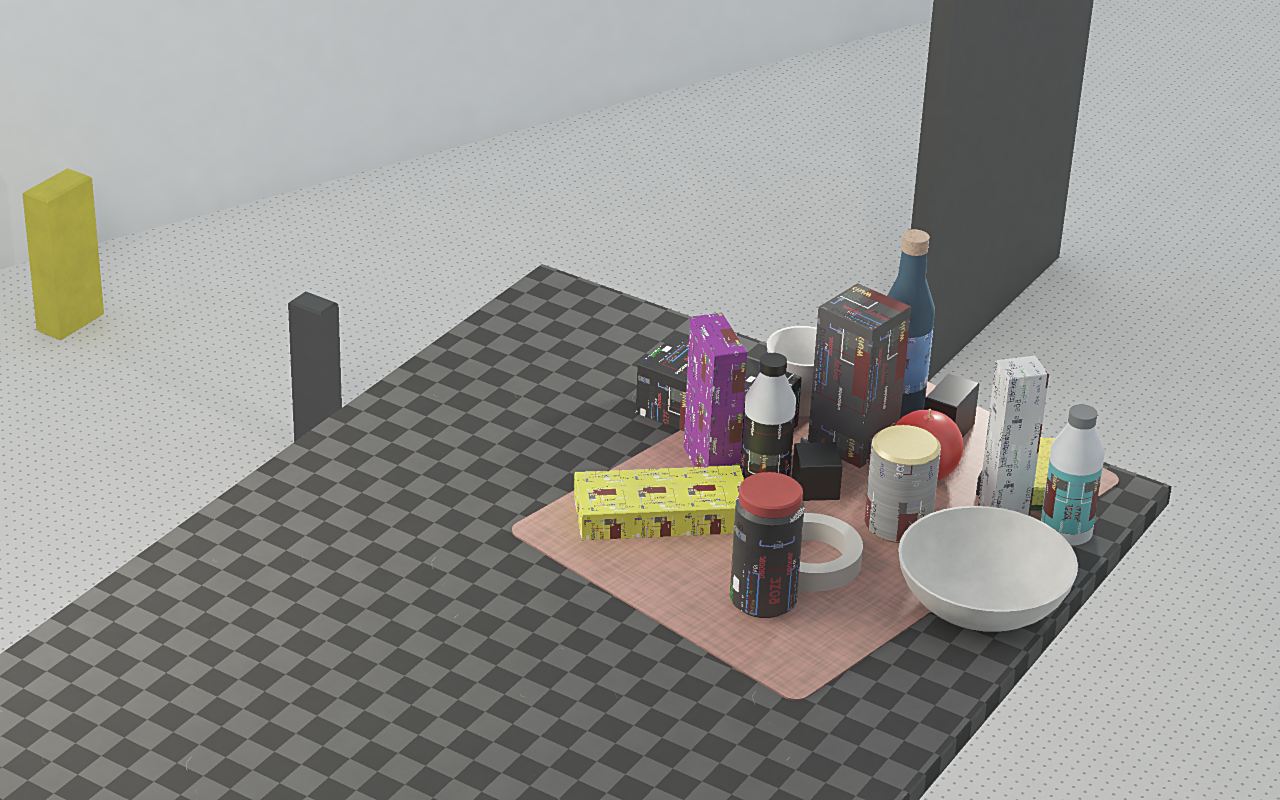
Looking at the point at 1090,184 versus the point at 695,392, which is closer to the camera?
the point at 695,392

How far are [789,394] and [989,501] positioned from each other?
248mm

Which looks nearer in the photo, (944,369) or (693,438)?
(693,438)

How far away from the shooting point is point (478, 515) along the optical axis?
2945 mm

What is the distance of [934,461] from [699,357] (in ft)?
0.936

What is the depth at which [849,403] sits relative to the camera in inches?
118.54

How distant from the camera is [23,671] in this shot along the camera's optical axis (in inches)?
106.03

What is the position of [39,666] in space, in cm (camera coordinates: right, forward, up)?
(-60.3, 270.1, -26.8)

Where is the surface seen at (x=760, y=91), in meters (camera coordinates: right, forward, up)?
(0.259, 5.783, 0.663)

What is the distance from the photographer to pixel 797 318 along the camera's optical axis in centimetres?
498.9

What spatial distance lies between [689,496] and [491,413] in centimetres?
31.1

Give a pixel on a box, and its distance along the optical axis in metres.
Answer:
[657,502], 2.912 metres

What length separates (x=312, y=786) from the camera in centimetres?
256.2

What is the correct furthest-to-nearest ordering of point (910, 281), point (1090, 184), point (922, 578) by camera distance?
1. point (1090, 184)
2. point (910, 281)
3. point (922, 578)

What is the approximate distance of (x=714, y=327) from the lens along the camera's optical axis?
295.2cm

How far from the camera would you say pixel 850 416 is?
3.018m

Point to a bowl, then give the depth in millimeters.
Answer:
(987,567), 2876 millimeters

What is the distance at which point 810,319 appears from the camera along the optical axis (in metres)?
4.988

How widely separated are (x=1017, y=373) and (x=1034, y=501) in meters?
0.191
